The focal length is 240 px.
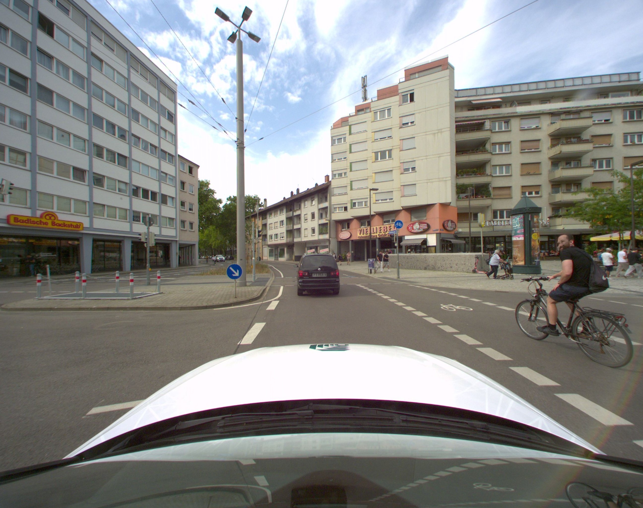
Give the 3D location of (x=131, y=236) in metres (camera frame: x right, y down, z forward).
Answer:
(-21.24, -1.75, 26.22)

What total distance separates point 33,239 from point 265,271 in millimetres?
20220

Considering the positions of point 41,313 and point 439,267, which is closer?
point 41,313

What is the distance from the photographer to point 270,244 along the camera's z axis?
60.7m

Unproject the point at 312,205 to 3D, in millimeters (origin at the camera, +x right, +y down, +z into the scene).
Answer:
(-2548, -8640, 45040)

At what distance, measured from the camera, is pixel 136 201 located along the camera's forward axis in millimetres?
26985

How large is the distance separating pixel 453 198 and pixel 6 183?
131 feet

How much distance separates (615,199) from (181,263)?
213 feet

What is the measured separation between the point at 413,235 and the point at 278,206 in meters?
34.4

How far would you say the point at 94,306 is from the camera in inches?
324

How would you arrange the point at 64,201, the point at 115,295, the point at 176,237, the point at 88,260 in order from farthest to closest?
the point at 176,237
the point at 88,260
the point at 64,201
the point at 115,295

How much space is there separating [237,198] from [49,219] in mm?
18403

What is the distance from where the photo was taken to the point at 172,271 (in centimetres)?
2779

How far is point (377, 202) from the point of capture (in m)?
32.2

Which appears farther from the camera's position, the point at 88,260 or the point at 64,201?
the point at 88,260

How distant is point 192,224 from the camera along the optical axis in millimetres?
36817

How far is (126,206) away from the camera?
25.8 meters

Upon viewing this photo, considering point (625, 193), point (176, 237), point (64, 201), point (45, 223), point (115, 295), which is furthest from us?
point (176, 237)

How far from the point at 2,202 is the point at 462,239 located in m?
44.8

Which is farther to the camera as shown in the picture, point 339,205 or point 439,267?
point 339,205

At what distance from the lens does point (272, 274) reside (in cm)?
2032

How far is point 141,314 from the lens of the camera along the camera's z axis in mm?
7430

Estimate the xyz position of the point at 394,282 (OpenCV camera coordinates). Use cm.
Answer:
(417, 181, 1472)
